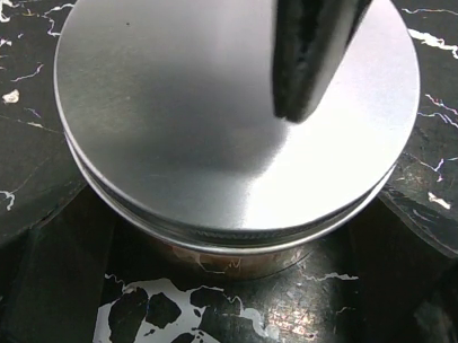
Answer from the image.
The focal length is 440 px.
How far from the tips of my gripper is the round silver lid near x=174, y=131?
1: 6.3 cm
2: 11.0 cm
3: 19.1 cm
1
